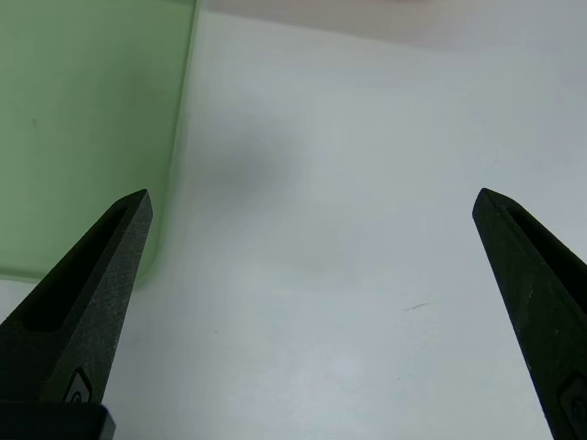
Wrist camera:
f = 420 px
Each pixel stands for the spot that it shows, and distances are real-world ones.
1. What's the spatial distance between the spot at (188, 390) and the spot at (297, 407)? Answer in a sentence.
The distance from the spot at (188, 390) to the spot at (297, 407) is 3.2 inches.
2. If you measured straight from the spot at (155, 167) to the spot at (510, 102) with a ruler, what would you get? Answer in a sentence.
The distance separating the spot at (155, 167) and the spot at (510, 102) is roughly 11.5 inches.
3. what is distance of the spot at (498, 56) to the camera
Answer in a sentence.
As far as I can tell, the spot at (498, 56) is 14.2 inches from the camera.
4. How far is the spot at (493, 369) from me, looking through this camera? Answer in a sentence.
The spot at (493, 369) sits 13.1 inches from the camera.
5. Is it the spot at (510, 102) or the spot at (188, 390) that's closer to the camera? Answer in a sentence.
Of the spot at (510, 102) and the spot at (188, 390), the lower depth value goes to the spot at (188, 390).
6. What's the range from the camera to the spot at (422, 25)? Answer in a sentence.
The spot at (422, 25) is at a depth of 13.9 inches.
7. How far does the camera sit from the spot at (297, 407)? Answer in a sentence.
The spot at (297, 407) has a depth from the camera of 12.3 inches.
